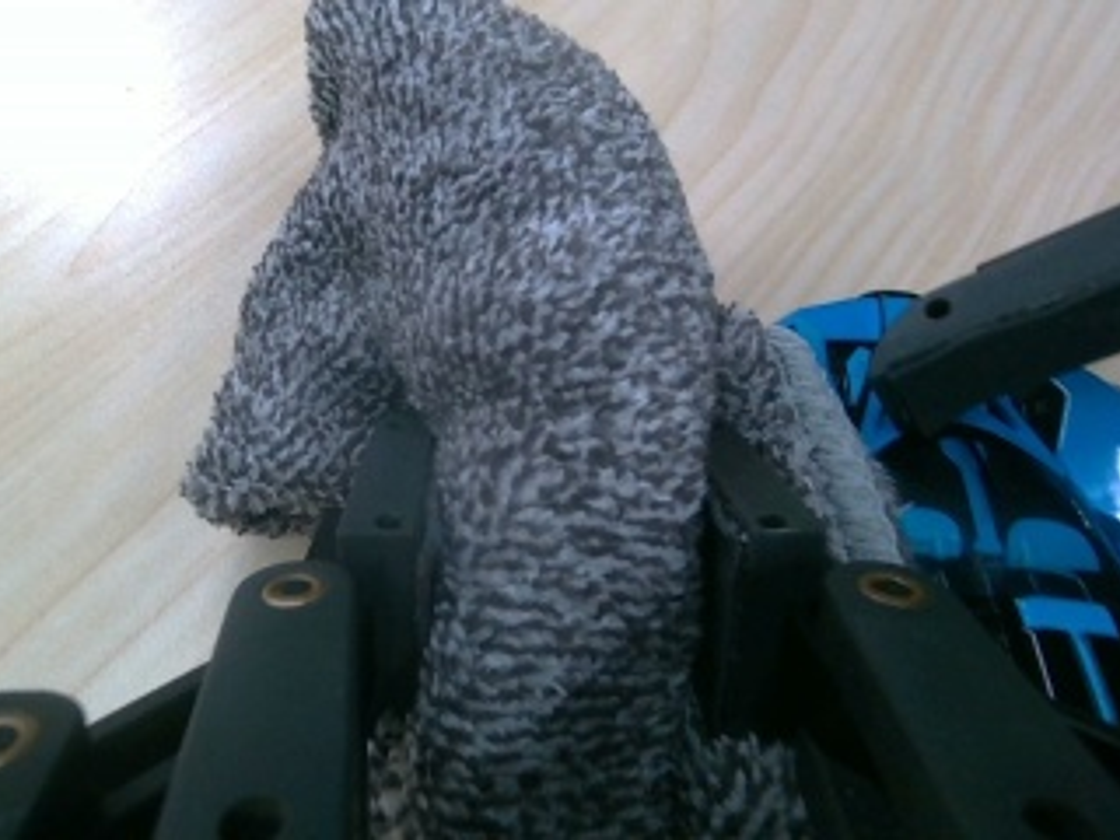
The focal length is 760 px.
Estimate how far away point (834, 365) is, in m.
0.124
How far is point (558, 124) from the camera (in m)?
0.077
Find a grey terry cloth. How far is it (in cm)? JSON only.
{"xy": [523, 351], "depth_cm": 6.8}
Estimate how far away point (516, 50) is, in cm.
8.3
